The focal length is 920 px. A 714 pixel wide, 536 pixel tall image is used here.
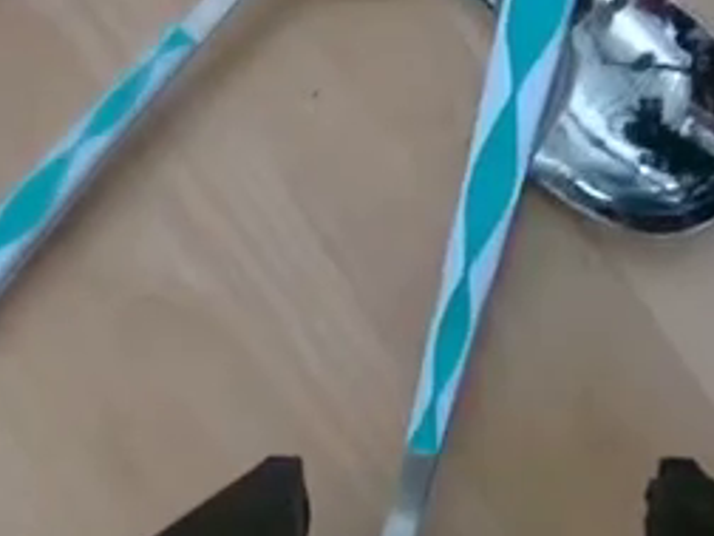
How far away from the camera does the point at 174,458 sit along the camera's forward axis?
0.193 m

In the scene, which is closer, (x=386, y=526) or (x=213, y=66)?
(x=386, y=526)

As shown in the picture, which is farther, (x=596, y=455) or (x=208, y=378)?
(x=208, y=378)

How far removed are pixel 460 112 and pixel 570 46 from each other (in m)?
0.026

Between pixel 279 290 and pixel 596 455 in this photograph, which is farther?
pixel 279 290

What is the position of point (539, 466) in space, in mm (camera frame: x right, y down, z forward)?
(36, 39, 175)

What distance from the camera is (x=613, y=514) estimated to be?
0.170 metres

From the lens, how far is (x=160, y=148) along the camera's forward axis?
0.667 ft

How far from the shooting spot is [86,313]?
0.202 m

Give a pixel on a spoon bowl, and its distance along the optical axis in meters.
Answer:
(655, 103), 0.170 meters

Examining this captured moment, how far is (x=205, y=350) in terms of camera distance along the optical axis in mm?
194

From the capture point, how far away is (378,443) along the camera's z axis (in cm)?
18.3

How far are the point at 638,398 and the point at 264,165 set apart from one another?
0.296 feet

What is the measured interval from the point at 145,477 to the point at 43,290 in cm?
4.8

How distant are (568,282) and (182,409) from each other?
84 millimetres

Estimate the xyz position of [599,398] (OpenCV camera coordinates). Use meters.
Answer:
(0.047, 0.025, 0.174)

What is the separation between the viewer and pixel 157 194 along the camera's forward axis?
20.2 cm

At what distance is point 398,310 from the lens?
18.6cm
